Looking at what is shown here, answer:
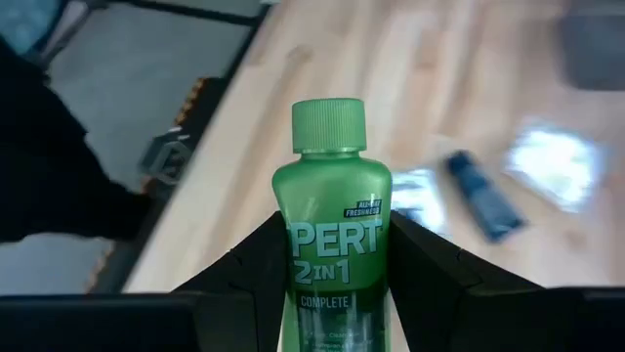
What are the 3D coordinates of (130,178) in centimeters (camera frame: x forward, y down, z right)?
(142.6, 1.7, -81.3)

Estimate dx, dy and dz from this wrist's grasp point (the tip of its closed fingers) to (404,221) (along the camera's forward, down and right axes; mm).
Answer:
(-15, -5, 17)

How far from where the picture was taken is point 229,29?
1.73 meters

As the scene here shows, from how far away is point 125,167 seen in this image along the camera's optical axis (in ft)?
4.77

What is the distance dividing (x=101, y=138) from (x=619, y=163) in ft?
5.97

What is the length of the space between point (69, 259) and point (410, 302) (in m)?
1.57

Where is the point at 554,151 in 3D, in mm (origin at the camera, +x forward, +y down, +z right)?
(338, -25, 261)

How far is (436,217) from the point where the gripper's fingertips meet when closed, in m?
0.25

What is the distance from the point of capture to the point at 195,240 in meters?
0.38

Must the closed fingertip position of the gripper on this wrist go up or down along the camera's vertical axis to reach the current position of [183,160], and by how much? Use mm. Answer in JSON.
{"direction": "up", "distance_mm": 36}

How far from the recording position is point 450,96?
409 mm

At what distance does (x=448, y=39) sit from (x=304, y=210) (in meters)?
0.45

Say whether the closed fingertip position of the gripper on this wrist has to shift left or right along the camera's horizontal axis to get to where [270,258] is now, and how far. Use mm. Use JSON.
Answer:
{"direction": "left", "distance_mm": 20}

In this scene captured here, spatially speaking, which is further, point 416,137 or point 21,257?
point 21,257

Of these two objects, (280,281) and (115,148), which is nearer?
(280,281)

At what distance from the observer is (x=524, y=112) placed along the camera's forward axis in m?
0.39

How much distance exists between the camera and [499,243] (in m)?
0.33

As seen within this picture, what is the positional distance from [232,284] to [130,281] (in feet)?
1.23

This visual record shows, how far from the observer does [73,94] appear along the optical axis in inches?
66.36

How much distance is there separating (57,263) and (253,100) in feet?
4.35

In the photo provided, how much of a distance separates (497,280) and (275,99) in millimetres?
408

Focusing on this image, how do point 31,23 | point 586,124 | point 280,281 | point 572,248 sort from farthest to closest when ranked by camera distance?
1. point 31,23
2. point 586,124
3. point 572,248
4. point 280,281

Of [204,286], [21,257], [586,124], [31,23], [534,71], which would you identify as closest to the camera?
[204,286]

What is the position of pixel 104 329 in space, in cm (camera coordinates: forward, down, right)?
(3.5, 1.7, -2.3)

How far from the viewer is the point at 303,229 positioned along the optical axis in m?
0.09

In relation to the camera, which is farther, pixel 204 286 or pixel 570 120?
pixel 570 120

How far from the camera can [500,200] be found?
1.109ft
